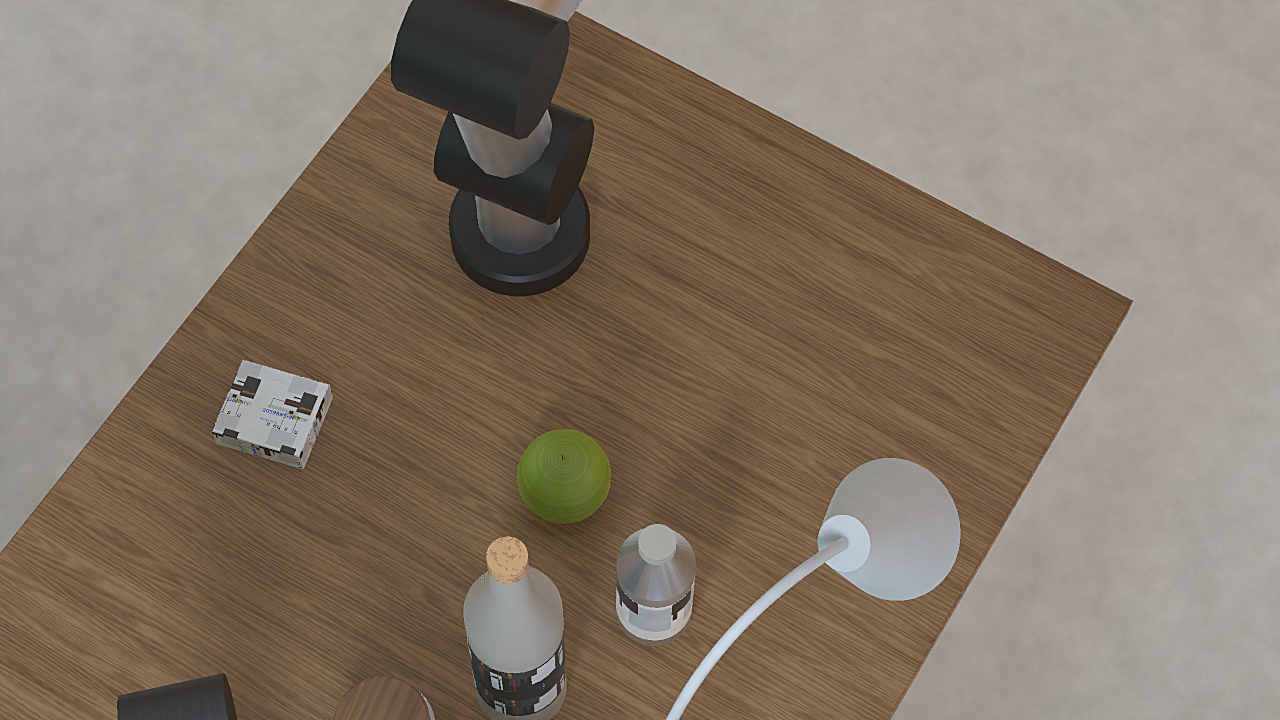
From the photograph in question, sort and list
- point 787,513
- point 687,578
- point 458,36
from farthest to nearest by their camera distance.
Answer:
point 787,513 > point 687,578 > point 458,36

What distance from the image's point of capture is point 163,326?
296.9 centimetres

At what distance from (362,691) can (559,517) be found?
0.238 m

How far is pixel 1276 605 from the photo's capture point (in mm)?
2818

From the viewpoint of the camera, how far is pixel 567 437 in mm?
1913

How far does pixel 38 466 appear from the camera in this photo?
287.9 cm

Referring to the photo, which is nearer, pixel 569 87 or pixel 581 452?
pixel 581 452

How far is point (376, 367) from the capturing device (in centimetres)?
201.6

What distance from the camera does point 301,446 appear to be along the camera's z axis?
1951mm

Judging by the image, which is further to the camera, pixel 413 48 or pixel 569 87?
pixel 569 87

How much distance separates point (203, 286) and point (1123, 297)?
54.65 inches

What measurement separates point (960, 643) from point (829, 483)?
2.901 feet

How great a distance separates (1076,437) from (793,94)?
2.063 ft

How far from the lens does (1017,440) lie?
199.3cm

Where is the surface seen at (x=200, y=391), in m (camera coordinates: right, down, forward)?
(-0.391, 0.028, 2.003)

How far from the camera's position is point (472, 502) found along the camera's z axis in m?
1.960

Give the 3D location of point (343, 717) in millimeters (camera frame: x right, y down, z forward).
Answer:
(-233, 280, 1768)
